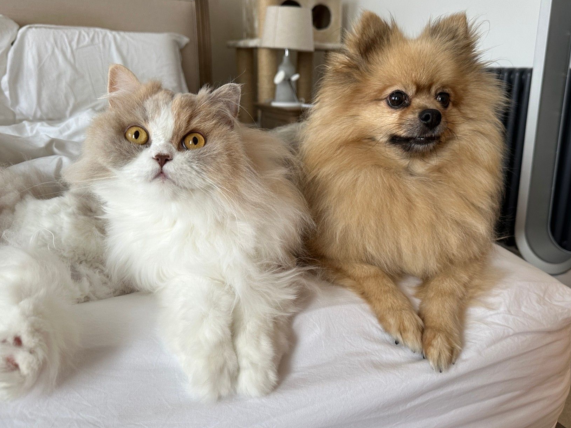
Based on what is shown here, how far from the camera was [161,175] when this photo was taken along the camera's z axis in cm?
91

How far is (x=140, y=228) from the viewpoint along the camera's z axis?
3.32 ft

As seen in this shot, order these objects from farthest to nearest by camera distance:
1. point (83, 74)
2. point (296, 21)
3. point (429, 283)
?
point (296, 21)
point (83, 74)
point (429, 283)

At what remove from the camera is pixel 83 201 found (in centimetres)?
116

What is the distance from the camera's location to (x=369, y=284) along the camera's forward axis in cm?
107

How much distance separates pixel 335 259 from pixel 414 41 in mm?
620

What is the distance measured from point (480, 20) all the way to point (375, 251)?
2.12m

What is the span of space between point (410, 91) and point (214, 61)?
3.09m

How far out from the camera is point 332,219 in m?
1.16

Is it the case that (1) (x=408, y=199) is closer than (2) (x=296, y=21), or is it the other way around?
(1) (x=408, y=199)

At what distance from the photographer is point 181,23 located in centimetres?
301

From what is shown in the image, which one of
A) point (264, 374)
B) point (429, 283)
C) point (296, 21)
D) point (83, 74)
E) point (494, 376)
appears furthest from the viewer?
point (296, 21)

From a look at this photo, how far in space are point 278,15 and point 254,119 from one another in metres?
0.82

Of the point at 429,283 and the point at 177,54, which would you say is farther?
the point at 177,54

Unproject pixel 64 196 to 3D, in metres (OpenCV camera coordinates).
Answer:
(-0.54, -0.04, 1.16)

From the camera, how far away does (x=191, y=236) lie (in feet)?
3.23

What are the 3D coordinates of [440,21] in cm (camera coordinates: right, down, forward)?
(43, -53, 126)

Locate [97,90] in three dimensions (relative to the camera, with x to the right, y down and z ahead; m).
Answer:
(-0.92, -0.61, 2.33)

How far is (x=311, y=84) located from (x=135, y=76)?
9.58 feet

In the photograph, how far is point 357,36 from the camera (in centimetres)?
121

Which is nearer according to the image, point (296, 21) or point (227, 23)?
point (296, 21)

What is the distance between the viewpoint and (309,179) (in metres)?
1.22

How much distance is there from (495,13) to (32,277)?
2695 mm
